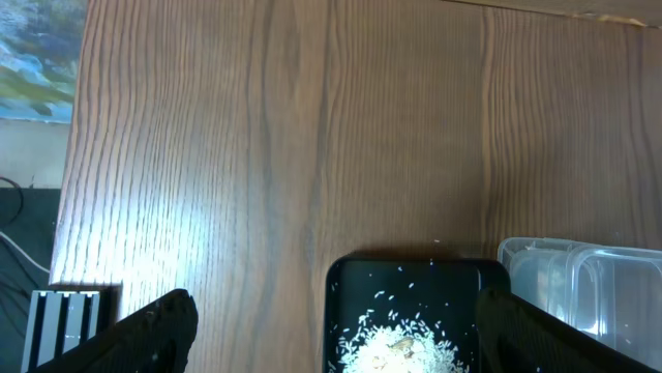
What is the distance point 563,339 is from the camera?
0.063 meters

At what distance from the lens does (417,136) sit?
15.24 inches

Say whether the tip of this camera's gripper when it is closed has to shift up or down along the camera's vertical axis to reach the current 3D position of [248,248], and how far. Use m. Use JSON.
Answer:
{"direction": "down", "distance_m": 0.030}

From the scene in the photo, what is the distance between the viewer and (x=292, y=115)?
14.65 inches

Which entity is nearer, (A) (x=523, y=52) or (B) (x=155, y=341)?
(B) (x=155, y=341)

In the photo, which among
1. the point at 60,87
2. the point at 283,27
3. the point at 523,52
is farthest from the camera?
the point at 60,87

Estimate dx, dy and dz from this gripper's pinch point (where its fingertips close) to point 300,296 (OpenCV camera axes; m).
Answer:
(-0.034, 0.081, 0.258)

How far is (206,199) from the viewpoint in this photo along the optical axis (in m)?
0.352

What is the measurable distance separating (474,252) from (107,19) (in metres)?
0.480

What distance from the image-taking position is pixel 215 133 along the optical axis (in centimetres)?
36.0

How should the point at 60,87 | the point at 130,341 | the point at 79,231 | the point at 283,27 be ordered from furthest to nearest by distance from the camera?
the point at 60,87, the point at 283,27, the point at 79,231, the point at 130,341

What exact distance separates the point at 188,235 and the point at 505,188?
0.359 metres

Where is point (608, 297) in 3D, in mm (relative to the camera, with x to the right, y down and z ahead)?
(324, 130, 390)

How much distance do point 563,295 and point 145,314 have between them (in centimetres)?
36.1

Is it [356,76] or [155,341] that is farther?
[356,76]

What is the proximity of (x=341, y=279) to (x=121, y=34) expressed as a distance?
0.355m

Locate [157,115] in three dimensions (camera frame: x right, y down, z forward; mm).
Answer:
(-187, -77, 355)

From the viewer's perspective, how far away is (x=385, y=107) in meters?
0.386

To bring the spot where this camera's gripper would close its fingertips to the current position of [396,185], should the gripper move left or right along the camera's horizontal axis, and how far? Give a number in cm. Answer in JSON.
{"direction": "right", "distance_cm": 7.2}

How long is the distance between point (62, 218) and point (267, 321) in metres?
0.231

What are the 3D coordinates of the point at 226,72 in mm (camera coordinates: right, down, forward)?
(-118, -127, 369)

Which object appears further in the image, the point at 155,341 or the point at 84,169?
the point at 84,169

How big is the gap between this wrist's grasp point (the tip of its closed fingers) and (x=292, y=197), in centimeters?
27.2

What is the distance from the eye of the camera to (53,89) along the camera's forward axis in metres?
0.827

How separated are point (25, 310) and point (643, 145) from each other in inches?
61.40

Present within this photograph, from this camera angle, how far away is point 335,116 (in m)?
0.378

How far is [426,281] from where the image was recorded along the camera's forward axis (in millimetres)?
368
